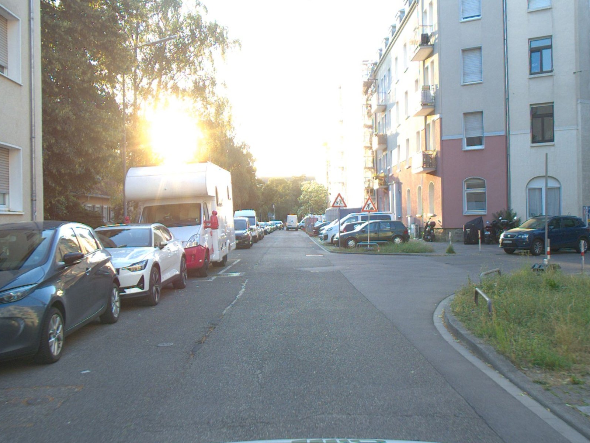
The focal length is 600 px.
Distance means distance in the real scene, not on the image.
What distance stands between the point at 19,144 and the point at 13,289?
9.77m

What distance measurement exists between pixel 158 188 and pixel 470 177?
2196 cm

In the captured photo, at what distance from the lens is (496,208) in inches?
1295

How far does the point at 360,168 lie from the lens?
6176 cm

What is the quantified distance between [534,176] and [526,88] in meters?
4.59

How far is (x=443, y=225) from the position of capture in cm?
3440

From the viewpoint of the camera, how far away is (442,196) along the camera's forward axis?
34370 millimetres

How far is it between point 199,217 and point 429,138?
927 inches

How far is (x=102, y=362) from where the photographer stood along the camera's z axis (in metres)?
7.00

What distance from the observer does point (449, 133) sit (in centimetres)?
3411

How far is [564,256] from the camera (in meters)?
23.3

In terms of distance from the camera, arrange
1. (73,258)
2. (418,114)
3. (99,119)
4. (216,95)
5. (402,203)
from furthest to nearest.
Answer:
(402,203), (418,114), (216,95), (99,119), (73,258)

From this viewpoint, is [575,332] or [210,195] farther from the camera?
[210,195]

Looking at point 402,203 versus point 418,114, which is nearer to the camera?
point 418,114

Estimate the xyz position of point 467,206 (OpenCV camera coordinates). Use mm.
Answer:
(9934, -817, 34088)

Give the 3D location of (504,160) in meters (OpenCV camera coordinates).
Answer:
(11.60, -3.21, 32.66)

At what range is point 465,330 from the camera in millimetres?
7854

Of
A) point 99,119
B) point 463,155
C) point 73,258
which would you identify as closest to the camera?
point 73,258

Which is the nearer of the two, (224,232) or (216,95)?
(224,232)

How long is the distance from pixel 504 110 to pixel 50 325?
30574 millimetres

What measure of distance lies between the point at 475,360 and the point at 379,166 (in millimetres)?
52979

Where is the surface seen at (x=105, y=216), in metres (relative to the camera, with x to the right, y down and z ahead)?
(-15.39, -0.35, 48.80)

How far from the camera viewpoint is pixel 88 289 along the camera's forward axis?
7944 millimetres
